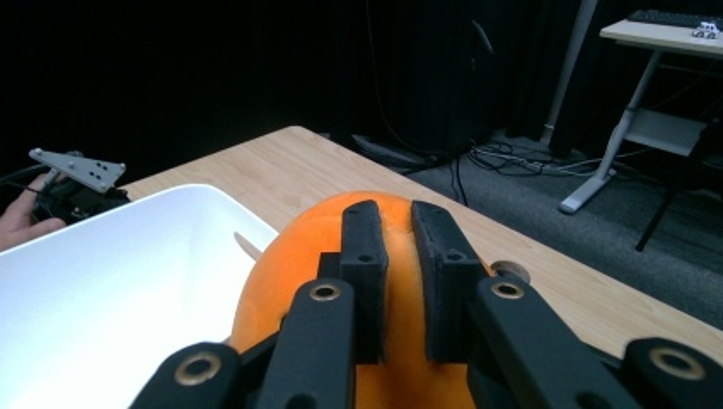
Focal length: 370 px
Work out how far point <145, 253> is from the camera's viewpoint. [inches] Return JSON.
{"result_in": 13.5}
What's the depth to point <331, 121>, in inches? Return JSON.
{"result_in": 75.1}
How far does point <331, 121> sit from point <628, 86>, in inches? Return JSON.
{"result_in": 57.2}
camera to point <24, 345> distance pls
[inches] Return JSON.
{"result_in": 11.8}
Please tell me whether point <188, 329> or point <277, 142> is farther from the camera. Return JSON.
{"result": "point <277, 142>"}
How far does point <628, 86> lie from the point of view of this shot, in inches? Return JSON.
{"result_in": 69.8}
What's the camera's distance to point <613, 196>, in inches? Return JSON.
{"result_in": 69.1}
